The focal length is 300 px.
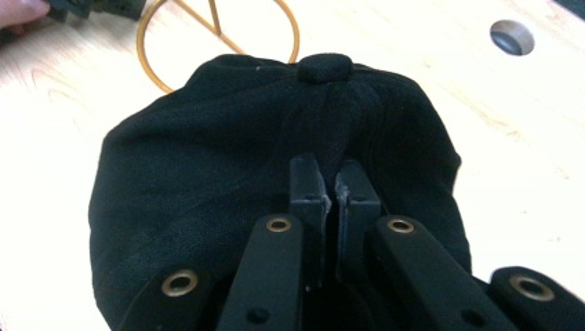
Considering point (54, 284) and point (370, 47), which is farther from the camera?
point (370, 47)

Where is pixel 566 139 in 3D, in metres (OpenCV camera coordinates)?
(0.272, -0.025, 0.296)

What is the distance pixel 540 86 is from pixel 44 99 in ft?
1.61

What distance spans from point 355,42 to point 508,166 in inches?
7.62

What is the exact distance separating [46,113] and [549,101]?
0.49m

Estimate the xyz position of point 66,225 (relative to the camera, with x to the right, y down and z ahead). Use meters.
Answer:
(-0.179, 0.048, 0.237)

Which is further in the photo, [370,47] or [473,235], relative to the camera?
[370,47]

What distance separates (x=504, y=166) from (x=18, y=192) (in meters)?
0.42

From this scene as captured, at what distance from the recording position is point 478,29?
13.16 inches

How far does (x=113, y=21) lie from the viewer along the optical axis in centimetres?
30.3

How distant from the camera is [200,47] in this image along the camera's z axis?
0.987 ft

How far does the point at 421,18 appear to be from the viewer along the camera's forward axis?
33.4cm

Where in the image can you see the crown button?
[326, 66]

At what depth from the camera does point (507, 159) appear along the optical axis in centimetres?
28.4

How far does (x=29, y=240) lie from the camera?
0.757 ft

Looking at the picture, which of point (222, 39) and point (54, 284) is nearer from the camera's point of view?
point (54, 284)

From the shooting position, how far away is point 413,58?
0.32 m

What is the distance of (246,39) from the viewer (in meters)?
0.31
